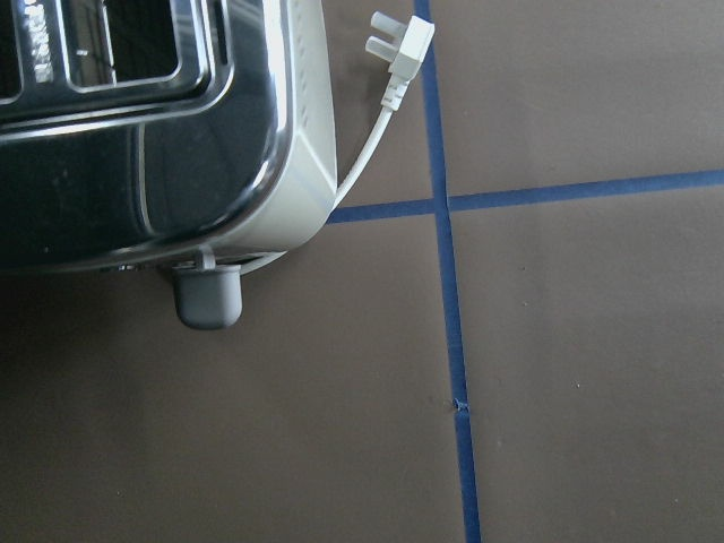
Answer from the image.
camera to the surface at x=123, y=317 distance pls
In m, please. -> 0.357 meters
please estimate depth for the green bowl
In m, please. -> This image doesn't seem to have a green bowl in it.
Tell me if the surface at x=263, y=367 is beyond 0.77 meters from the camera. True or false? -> false
